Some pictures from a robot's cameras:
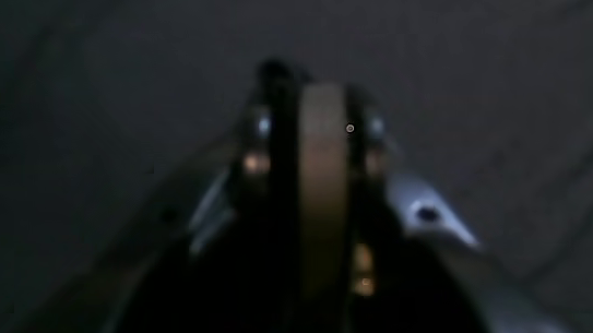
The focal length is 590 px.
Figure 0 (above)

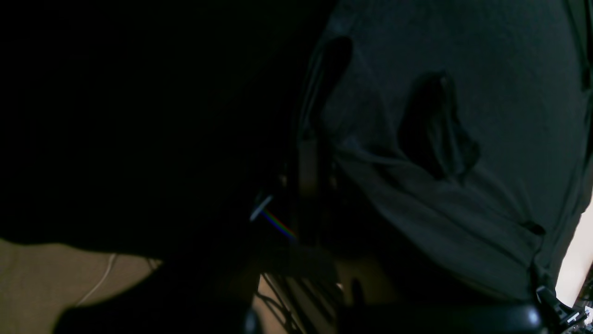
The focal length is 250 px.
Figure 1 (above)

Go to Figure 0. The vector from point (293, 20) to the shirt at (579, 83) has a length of 153 mm.
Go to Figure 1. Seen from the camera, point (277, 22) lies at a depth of 124 mm.
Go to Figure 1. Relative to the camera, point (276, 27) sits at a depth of 124 mm.
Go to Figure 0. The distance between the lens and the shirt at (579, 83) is 303 mm.
